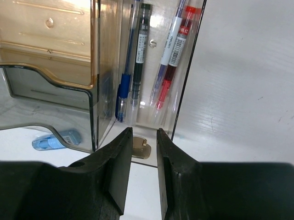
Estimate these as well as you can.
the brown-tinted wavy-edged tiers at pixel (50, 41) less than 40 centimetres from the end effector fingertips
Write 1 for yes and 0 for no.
1
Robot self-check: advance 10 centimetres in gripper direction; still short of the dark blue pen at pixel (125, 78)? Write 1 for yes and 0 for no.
0
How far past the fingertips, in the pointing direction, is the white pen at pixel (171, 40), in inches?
3.6 inches from the fingertips.
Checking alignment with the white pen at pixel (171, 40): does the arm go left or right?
Confirmed: right.
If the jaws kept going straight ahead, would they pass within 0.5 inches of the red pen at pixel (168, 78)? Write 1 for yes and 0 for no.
0
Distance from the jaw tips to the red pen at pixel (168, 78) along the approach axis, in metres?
0.075 metres from the fingertips.
